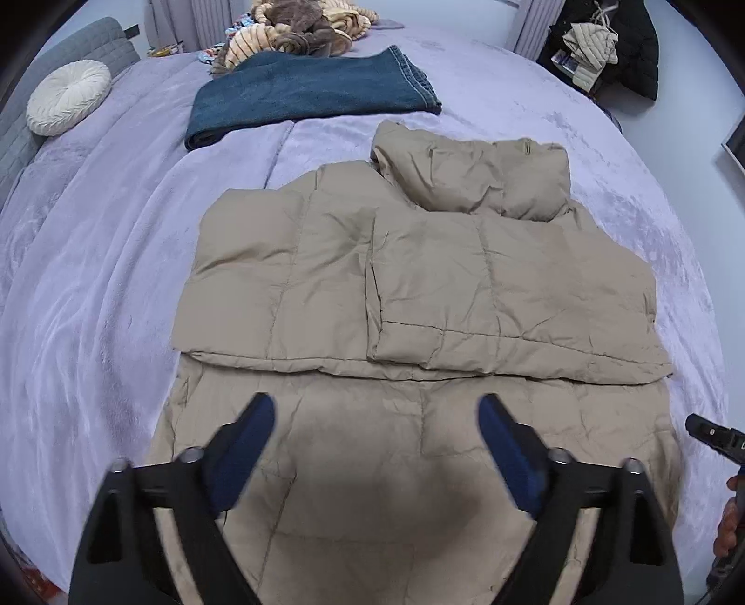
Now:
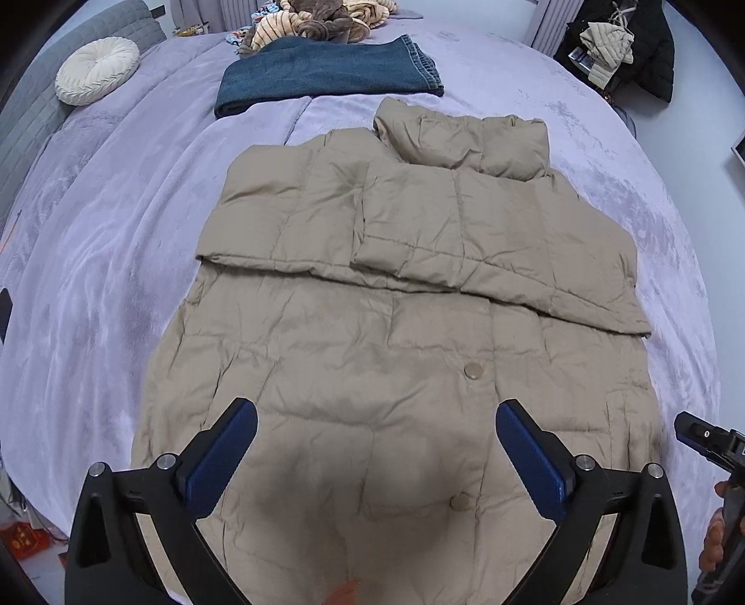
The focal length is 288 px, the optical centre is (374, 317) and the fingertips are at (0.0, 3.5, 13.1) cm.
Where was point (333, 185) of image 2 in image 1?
[332, 245]
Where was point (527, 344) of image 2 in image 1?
[565, 422]
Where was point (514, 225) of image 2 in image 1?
[549, 285]
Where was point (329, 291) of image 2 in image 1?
[344, 393]
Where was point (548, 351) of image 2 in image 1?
[585, 424]
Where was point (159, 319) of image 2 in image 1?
[144, 414]
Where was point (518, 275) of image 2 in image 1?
[557, 347]
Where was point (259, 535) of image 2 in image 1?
out of view
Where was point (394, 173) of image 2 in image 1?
[409, 227]
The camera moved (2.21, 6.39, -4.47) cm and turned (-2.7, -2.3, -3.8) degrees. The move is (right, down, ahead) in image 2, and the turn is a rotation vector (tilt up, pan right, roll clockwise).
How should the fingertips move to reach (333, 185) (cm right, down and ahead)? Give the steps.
In image 1: (332, 245)
Lens distortion: too large to triangulate
Depth by eye ~ 27.3 cm
Right of the camera ~ -4.2 cm
Down from the camera ~ -13.5 cm
From the fingertips = (right, down, depth) - fingertips = (-4.2, -13.5, 27.3) - (0.0, 3.5, 13.1) = (-4.2, -17.0, 14.2) cm
Between the fingers? no
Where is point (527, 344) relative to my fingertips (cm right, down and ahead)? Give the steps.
In image 1: (565, 422)
Lens distortion: too large to triangulate
Depth by eye ~ 23.0 cm
Right of the camera ~ 13.6 cm
Down from the camera ~ 2.4 cm
From the fingertips = (right, down, depth) - fingertips = (13.6, 2.4, 23.0) - (0.0, 3.5, 13.1) = (13.6, -1.1, 9.9) cm
Between the fingers? no
